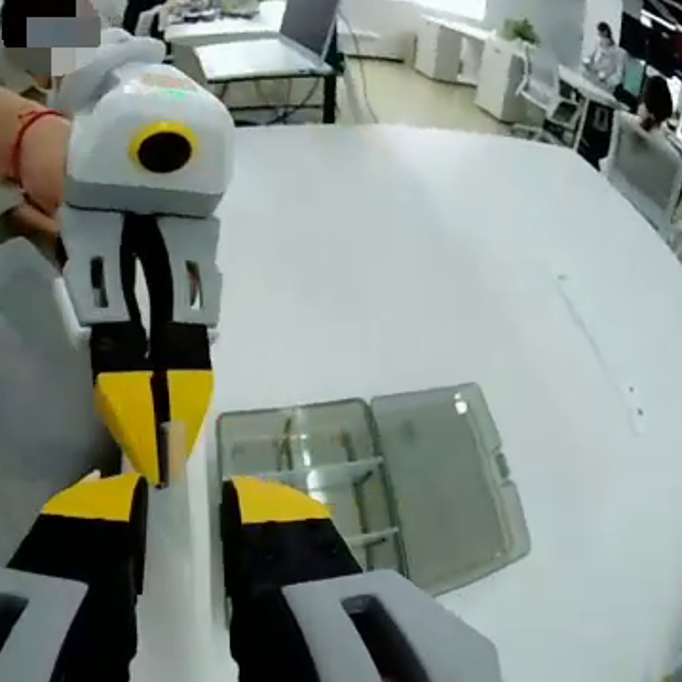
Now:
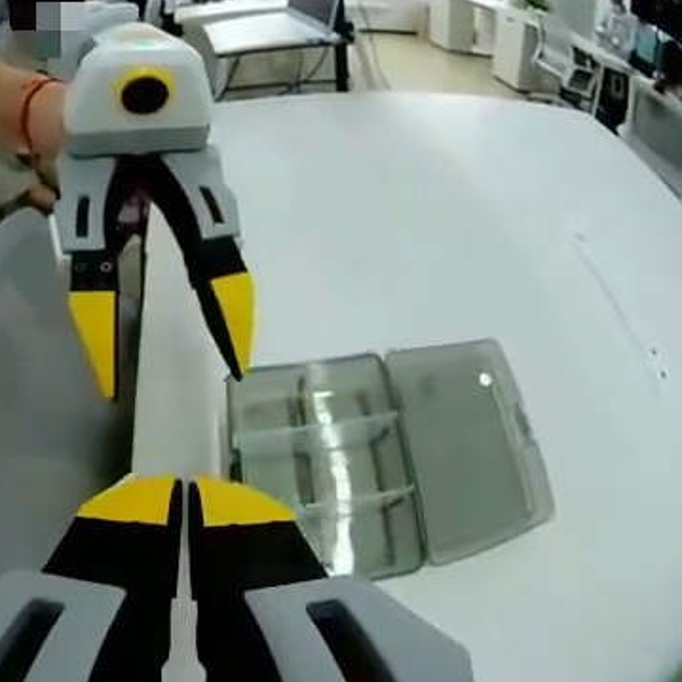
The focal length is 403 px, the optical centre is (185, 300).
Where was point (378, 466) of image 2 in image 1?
[362, 506]
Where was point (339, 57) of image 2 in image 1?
[328, 87]
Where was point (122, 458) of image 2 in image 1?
hidden
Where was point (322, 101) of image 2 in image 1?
[311, 133]
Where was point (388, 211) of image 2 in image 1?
[375, 251]
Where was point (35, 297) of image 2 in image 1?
[26, 331]
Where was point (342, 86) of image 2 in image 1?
[330, 115]
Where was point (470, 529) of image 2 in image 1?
[448, 564]
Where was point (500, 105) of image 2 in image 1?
[487, 142]
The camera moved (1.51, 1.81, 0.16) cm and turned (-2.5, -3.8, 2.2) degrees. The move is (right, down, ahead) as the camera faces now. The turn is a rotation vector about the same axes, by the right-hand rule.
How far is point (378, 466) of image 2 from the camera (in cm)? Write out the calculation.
Match in image 1: (362, 506)
Lens distortion: too large to triangulate
Depth by eye ≈ 25.0 cm
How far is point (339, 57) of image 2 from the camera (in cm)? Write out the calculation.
Match in image 1: (328, 87)
Lens distortion: too large to triangulate
Depth by eye ≈ 80.8 cm
